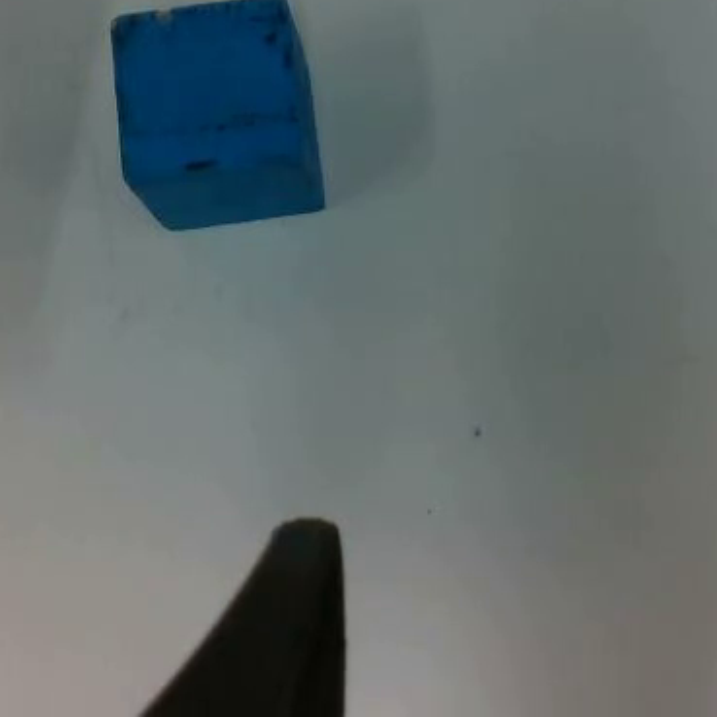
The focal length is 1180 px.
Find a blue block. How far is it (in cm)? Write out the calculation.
Position in the image: (212, 76)
Edges: (201, 6), (229, 222)
Span in pixels = √((229 - 201)² + (222 - 6)²) = 218 px
Physical span ≈ 6.4 cm
Distance from the camera = focal length · physical span / span in pixels = 1180 · 6.4 / 218 = 34.6 cm
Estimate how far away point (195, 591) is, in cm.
33.8
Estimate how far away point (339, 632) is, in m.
0.102
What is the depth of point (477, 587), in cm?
33.6
